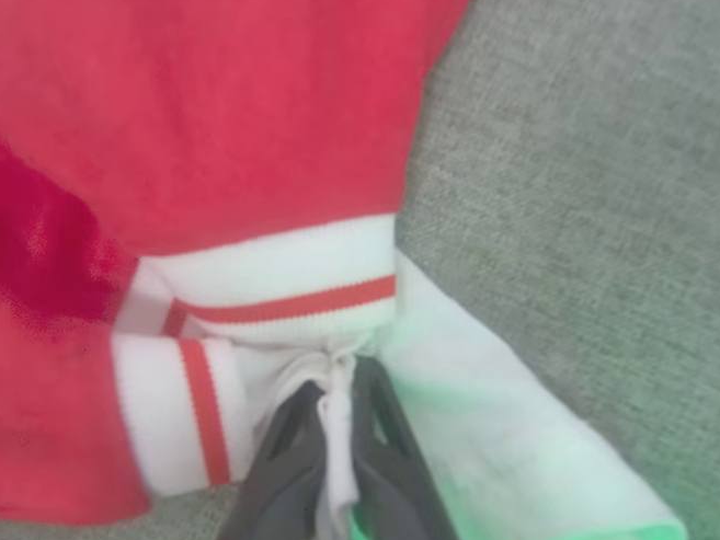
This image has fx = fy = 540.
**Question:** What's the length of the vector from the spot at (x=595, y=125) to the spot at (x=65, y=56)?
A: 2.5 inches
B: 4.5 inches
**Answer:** B

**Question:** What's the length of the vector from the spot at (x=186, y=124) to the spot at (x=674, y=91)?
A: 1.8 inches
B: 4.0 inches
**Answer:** B

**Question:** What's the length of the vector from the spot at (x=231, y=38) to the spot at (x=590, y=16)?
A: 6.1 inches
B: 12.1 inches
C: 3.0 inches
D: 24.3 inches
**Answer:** C

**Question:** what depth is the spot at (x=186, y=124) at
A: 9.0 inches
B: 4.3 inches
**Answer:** B

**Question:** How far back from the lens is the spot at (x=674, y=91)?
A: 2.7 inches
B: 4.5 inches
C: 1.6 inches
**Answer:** B

